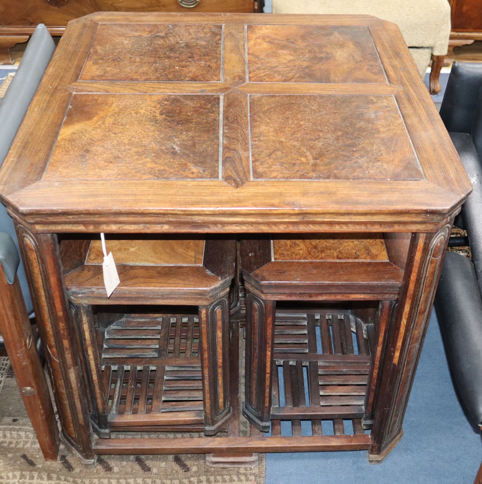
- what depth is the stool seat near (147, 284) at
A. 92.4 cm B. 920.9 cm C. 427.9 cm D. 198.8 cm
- D
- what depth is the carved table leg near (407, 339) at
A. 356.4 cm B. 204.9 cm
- B
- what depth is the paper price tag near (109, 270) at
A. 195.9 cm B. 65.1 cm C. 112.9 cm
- A
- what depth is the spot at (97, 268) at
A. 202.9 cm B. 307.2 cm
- A
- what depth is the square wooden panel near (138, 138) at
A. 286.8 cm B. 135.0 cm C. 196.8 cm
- C
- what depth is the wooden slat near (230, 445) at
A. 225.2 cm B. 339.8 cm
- A
